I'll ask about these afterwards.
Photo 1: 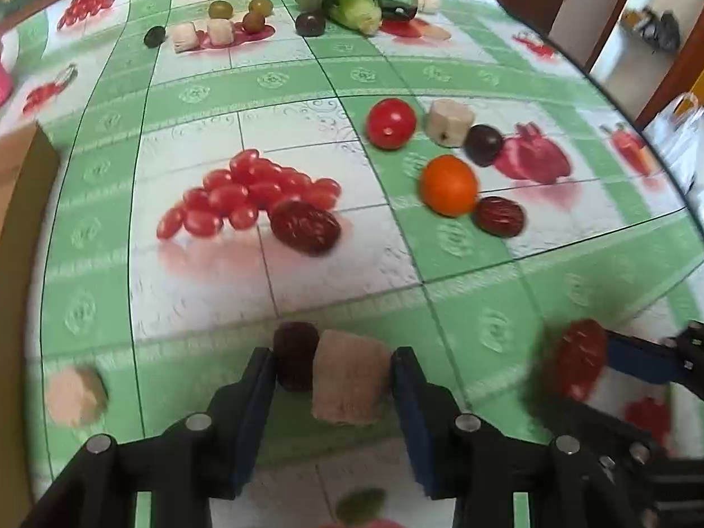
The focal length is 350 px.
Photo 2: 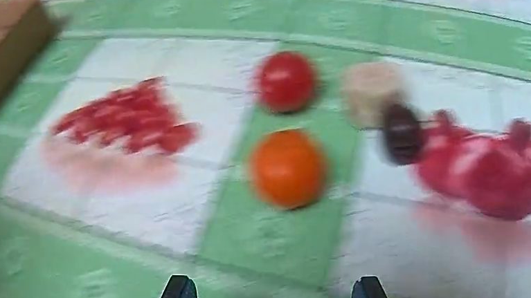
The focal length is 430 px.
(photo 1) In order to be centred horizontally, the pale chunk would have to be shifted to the right.
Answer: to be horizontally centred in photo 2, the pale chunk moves left.
